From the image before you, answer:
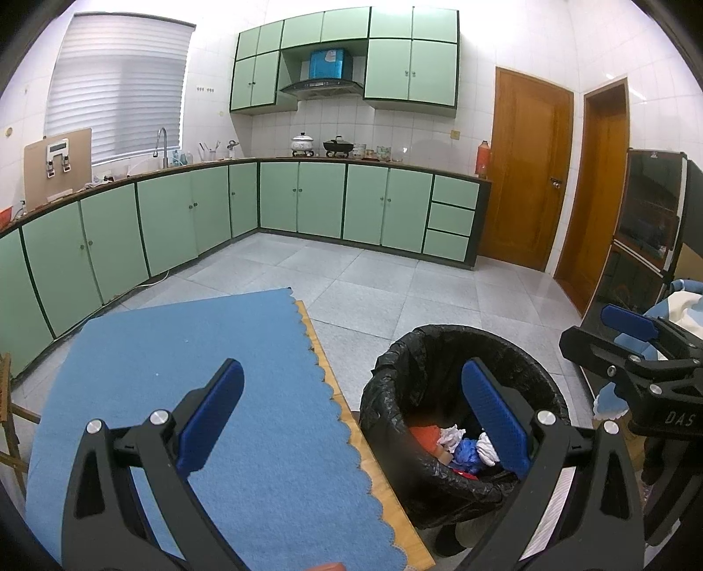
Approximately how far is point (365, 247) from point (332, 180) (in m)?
0.671

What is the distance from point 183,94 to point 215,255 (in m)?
1.671

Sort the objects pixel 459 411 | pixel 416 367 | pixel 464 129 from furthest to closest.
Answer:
pixel 464 129 → pixel 459 411 → pixel 416 367

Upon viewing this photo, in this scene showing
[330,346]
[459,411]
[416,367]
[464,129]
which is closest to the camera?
[416,367]

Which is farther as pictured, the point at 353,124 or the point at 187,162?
the point at 353,124

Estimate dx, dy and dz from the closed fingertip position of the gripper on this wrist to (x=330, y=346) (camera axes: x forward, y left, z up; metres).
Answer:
(1.110, 0.108, -0.239)

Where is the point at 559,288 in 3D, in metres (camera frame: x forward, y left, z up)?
(2.071, -2.011, -0.006)

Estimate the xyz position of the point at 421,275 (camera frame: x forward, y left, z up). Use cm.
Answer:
(202.6, -51.9, 9.7)

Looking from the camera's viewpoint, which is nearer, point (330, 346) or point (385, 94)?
point (330, 346)

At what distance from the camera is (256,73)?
2.037 m

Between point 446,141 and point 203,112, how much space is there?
2.481 meters

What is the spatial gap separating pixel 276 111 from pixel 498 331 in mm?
3127

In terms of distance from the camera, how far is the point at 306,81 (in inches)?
76.87

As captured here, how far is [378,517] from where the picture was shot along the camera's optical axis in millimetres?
207

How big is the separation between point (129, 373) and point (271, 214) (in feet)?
8.147

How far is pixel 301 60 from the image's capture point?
2.205 m

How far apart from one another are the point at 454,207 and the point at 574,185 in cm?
145.0

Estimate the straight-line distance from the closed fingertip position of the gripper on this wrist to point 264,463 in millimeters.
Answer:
235

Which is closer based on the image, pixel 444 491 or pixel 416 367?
pixel 444 491

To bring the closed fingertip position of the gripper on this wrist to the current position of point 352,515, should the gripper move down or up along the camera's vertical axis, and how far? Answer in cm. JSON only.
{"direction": "down", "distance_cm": 20.5}

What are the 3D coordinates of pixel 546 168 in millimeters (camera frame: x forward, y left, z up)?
(1996, -1930, 1201)

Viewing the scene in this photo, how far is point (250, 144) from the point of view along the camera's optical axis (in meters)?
2.836

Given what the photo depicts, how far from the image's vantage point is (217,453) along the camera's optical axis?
252 mm

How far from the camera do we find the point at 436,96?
1.736 m

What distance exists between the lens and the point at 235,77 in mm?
2106

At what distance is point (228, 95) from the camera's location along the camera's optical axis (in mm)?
2201

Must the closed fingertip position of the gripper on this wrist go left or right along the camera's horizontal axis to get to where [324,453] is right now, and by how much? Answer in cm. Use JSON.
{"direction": "left", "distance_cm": 3.5}
